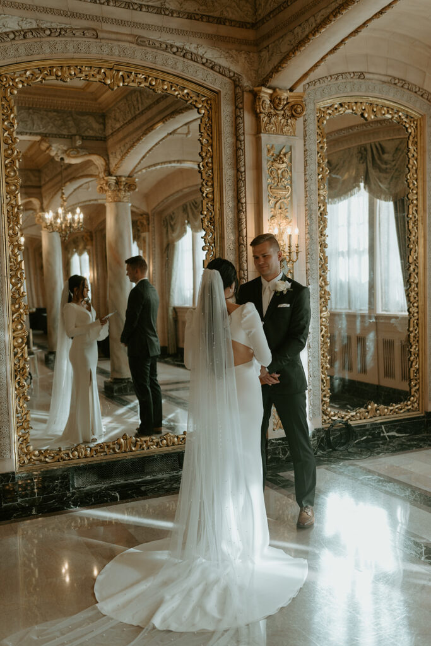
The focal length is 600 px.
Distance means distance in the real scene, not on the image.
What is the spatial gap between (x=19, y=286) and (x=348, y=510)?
2699 millimetres

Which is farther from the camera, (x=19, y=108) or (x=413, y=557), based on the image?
(x=19, y=108)

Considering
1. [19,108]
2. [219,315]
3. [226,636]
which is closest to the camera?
[226,636]

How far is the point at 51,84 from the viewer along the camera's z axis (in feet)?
14.0

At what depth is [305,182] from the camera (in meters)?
5.12

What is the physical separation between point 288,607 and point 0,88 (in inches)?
144

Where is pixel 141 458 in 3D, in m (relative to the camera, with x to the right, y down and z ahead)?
(-0.57, 1.04, 4.62)

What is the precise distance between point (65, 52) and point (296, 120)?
1.92m

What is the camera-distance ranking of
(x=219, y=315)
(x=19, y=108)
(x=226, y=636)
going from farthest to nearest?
(x=19, y=108)
(x=219, y=315)
(x=226, y=636)

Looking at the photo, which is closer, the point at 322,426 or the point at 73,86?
the point at 73,86

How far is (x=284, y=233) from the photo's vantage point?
193 inches

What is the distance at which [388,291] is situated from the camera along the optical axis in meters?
5.64

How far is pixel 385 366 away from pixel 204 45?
324 centimetres

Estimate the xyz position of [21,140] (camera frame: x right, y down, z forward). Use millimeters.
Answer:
(-1348, -1272, 4180)

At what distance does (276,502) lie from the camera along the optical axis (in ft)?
13.6

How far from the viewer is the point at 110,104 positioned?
4438mm

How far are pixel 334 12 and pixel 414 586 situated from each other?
3.54 meters

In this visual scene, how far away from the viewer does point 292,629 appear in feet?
8.43

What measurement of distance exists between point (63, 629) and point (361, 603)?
1346 millimetres

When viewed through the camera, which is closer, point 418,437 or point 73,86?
point 73,86

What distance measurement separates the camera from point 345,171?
211 inches

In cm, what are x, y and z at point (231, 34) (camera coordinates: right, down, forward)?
(13, -229, 477)

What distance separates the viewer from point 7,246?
4.11m
